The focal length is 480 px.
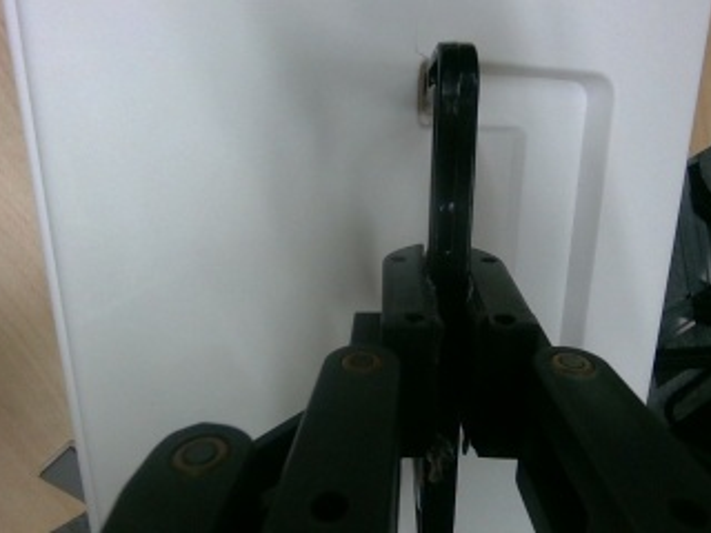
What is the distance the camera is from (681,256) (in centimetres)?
115.9

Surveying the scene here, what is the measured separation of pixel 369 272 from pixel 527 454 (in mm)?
135

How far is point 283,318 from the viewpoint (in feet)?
0.674

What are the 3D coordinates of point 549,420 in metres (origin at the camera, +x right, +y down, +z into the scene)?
(0.027, 0.021, 0.065)

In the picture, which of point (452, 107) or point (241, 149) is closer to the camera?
point (452, 107)

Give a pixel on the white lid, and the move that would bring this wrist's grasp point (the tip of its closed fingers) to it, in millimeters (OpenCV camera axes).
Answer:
(229, 223), offset (-66, -23, 83)

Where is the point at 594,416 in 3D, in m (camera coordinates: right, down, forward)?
(0.031, 0.019, 0.060)

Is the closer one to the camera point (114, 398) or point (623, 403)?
point (623, 403)

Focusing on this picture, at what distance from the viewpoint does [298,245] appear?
0.200 m

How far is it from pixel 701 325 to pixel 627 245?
1314 mm

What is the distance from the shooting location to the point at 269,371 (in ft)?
0.689

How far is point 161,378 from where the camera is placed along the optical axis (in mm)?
205

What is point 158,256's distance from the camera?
19.4 centimetres

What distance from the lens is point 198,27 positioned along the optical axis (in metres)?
0.176

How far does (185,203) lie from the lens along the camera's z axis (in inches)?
7.50

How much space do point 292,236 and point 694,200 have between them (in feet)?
4.154

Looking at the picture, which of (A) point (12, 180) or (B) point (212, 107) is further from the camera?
(A) point (12, 180)

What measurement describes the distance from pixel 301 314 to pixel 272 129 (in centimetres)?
7.5
